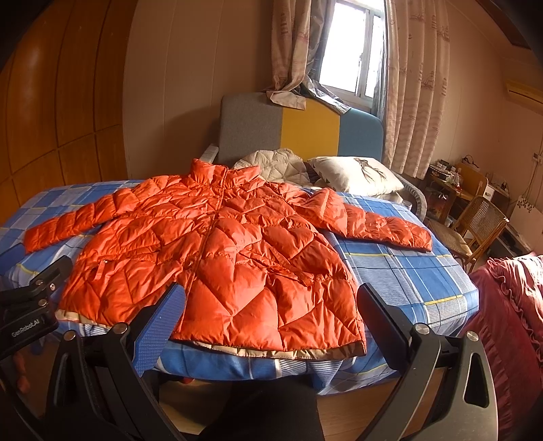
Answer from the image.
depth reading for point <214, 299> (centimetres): 23.7
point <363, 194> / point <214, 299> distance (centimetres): 89.0
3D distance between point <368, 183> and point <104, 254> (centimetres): 104.9
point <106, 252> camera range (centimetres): 30.2
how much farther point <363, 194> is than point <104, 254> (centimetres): 62.8
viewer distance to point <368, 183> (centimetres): 94.0
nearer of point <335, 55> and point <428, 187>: point <335, 55>
